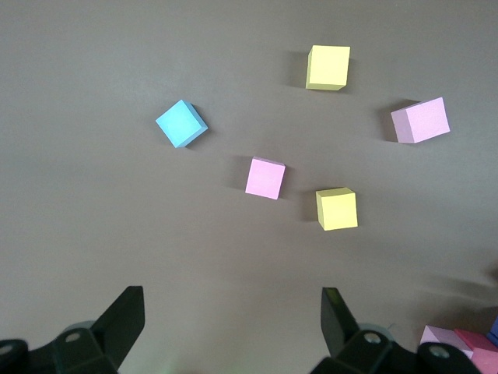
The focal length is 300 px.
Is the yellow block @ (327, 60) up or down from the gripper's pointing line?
Up.

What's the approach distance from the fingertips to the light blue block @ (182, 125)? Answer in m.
Approximately 0.377 m.

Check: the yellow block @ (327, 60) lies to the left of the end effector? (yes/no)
No.

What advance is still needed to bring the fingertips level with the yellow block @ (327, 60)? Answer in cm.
Approximately 35.2 cm.

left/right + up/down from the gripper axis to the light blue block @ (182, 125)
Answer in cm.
11.1 cm to the left, 14.4 cm up.

